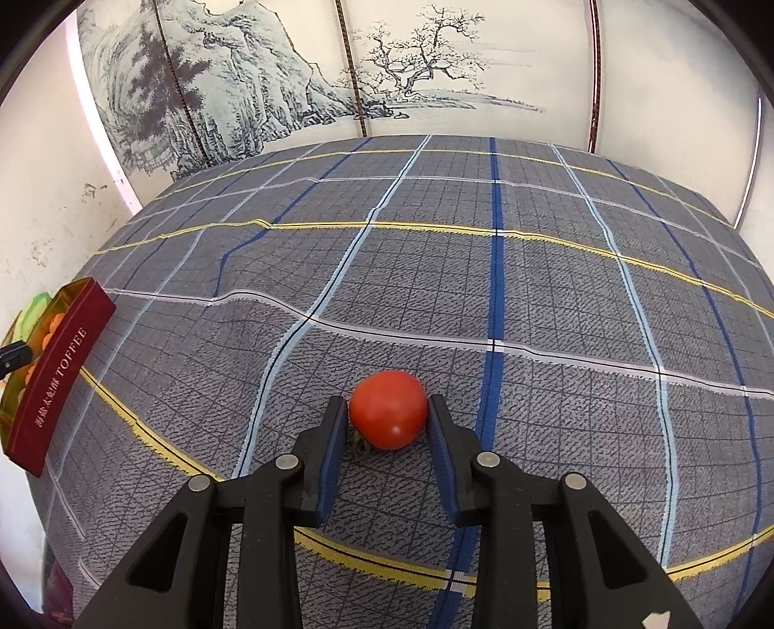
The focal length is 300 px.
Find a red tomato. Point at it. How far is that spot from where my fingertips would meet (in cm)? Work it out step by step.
Where the fingertips would meet: pixel (387, 410), depth: about 12.9 cm
Red tomato: pixel (389, 416), depth: about 10.3 cm
Ahead = object depth - fingertip depth = 10.3 - 12.9 = -2.6 cm
Right of the fingertips: about 0.0 cm
Down from the fingertips: about -0.5 cm
Straight-line distance = sqrt(ahead^2 + right^2 + down^2) = sqrt((-2.6)^2 + 0.0^2 + (-0.5)^2) = 2.6 cm
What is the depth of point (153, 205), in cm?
52.4
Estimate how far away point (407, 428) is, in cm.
10.4
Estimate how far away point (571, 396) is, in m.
0.12
